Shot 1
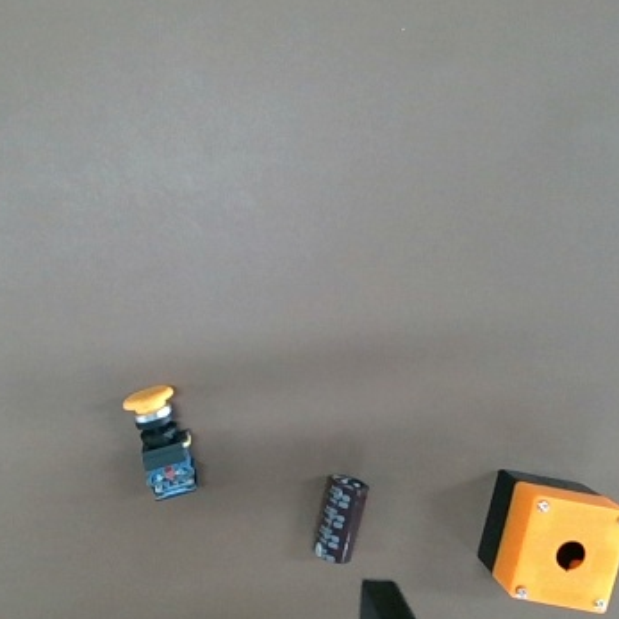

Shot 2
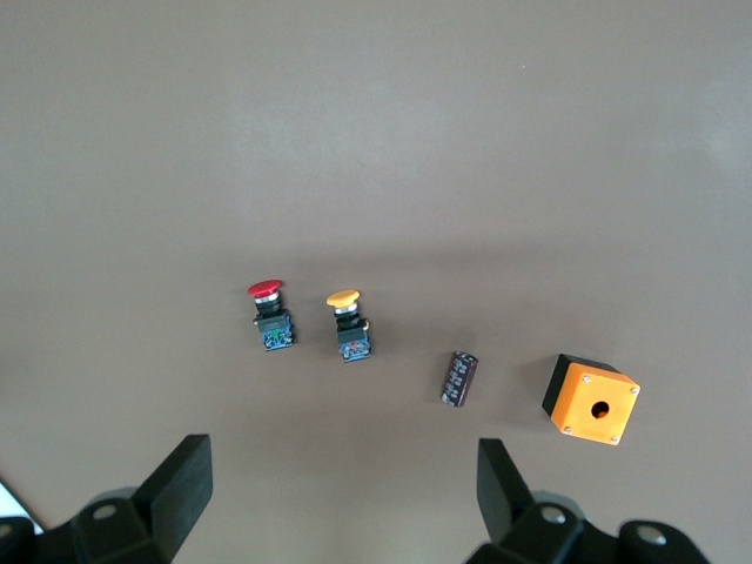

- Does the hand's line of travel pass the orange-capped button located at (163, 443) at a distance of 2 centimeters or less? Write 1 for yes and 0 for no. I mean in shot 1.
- 0
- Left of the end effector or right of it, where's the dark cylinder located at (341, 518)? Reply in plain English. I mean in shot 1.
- The dark cylinder located at (341, 518)? right.
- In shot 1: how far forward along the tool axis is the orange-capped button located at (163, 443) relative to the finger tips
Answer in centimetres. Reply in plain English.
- I'd say 34.3 centimeters.
